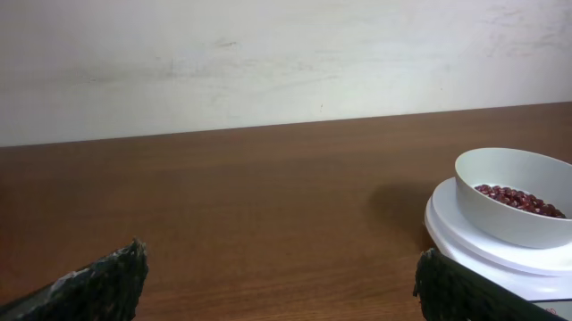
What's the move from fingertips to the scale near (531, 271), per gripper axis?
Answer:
Right: 8 in, then down: 5 in, then forward: 4 in
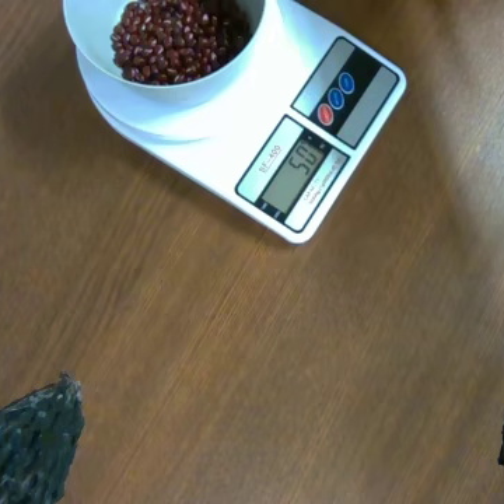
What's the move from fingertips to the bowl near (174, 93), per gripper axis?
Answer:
Left: 3 in, then up: 2 in, then forward: 8 in
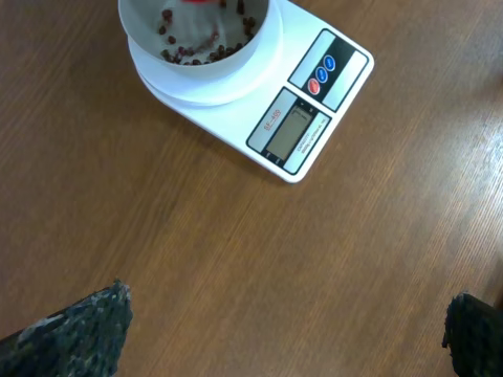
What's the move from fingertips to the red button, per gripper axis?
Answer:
Right: 1 in, then up: 1 in, then forward: 11 in
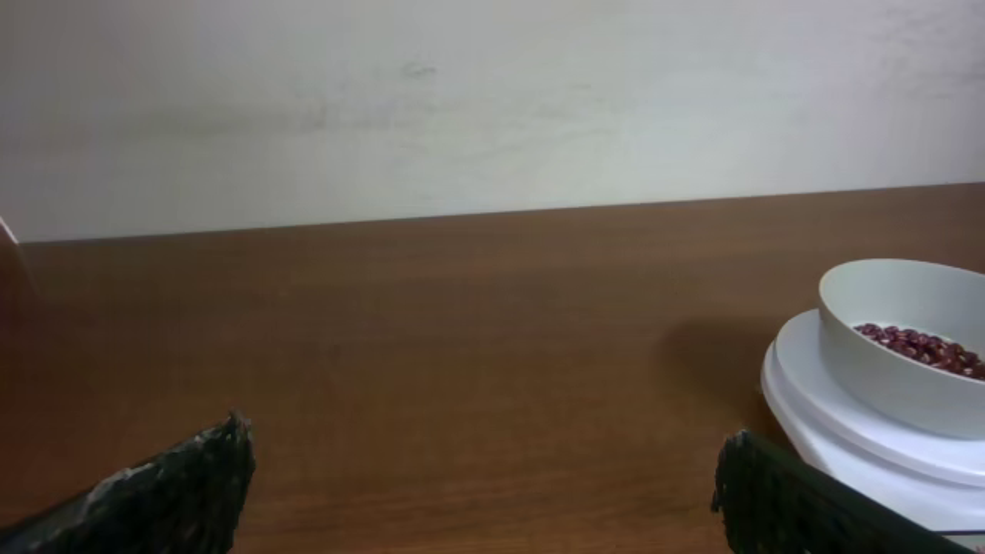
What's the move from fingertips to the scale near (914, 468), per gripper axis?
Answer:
Right: 8 in, then down: 5 in, then forward: 4 in
